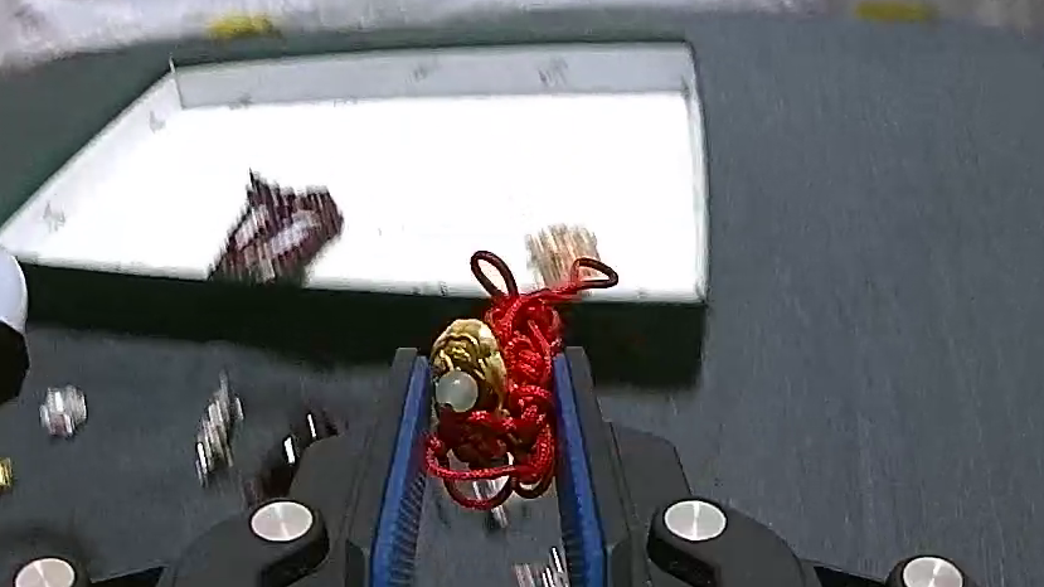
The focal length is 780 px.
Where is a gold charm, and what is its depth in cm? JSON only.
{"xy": [466, 360], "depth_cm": 12.0}
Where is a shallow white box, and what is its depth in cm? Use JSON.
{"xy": [445, 156], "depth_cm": 39.2}
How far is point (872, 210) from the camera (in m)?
0.32
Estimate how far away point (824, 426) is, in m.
0.22
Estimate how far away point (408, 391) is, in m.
0.11
